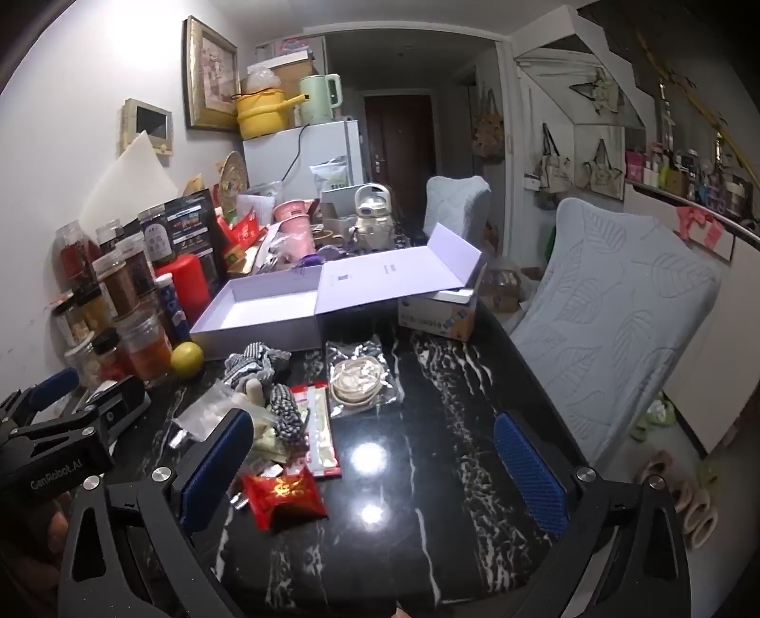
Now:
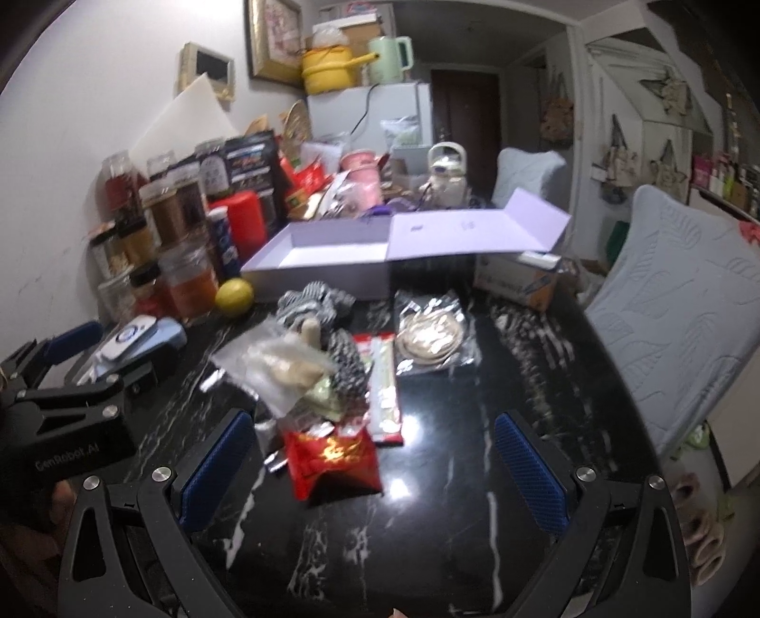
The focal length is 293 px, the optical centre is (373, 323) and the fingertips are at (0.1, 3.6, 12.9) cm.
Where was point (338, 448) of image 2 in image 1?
[284, 485]
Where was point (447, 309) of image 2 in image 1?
[370, 355]
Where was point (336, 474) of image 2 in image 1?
[287, 506]
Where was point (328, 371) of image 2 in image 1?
[270, 424]
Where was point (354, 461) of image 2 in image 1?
[299, 494]
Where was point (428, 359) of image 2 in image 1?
[356, 401]
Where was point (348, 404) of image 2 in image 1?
[291, 448]
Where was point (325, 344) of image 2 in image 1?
[267, 398]
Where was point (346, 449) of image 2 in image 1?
[291, 486]
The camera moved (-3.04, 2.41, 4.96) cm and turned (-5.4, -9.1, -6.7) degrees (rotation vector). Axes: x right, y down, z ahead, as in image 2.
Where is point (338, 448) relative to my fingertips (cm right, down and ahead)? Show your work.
Match in image 1: (284, 485)
Lens distortion: too large to triangulate
Estimated depth ≈ 19.4 cm
Right of the camera ≈ -2.6 cm
Down from the camera ≈ 8.9 cm
Offset = (right, down, depth) - fingertips = (-2.6, 8.9, 19.4) - (0.1, 3.6, 12.9) = (-2.7, 5.3, 6.5) cm
Is that point where the fingertips would close? no
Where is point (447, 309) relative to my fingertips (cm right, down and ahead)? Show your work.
Match in image 1: (370, 355)
Lens distortion: small
Without the rotation = (370, 355) rotated by (5.4, 9.1, 6.7) degrees = (415, 330)
Disparity in x = 415 - 447 = -32 px
Pixels from centre = 415 - 373 = 42 px
Depth = (focal length × move right - pixels from centre × move ahead) / disparity = (293 × (-3.04) - 42 × 4.96) / (-32) = (-890.72 - 208.32) / (-32) = -1099.04 / (-32) = 34.3 cm
Right of the camera = (x - centre x) × depth / focal length = (447 - 373) × 34.3 / 293 = 8.7 cm
Down from the camera = (y - centre y) × depth / focal length = (309 - 323) × 34.3 / 293 = -1.6 cm
Offset = (right, down, depth) - fingertips = (8.7, -1.6, 34.3) - (0.1, 3.6, 12.9) = (8.6, -5.2, 21.4) cm
Is that point where the fingertips would close? no
